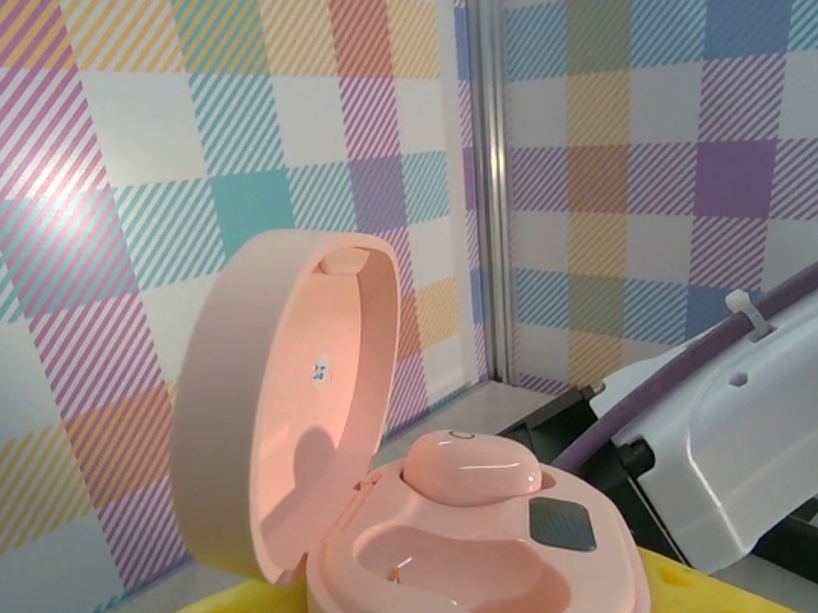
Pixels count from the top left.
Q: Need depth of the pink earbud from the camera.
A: The scene depth at the pink earbud is 0.085 m.
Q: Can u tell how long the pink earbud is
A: At its longest, the pink earbud measures roughly 0.021 m.
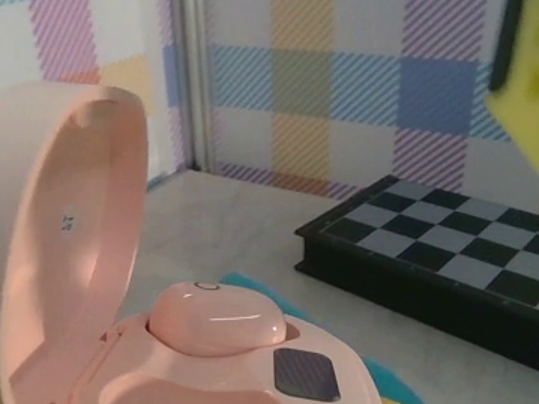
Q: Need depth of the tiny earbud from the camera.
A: The scene depth at the tiny earbud is 0.085 m.
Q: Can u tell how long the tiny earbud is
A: At its longest, the tiny earbud measures roughly 0.021 m.
